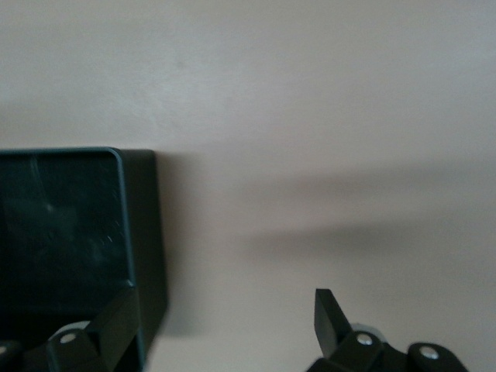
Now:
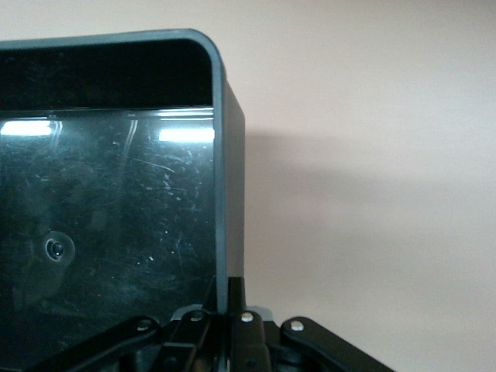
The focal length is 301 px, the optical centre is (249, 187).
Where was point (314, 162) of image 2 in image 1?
out of view
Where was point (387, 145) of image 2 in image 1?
out of view
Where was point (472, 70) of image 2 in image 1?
out of view
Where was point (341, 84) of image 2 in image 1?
out of view
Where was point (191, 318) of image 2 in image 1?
on the gripper
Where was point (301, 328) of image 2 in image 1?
on the gripper
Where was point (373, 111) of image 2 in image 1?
out of view
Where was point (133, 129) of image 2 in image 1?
out of view
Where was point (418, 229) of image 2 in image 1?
out of view
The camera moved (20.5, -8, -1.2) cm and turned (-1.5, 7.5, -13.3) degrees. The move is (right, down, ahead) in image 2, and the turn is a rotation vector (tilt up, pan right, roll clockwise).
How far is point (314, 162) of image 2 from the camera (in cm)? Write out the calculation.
Same point in image 1: out of view, so can't triangulate
Estimated depth ≈ 35.0 cm
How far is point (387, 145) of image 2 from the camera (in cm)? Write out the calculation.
Same point in image 1: out of view, so can't triangulate
Estimated depth ≈ 34.6 cm
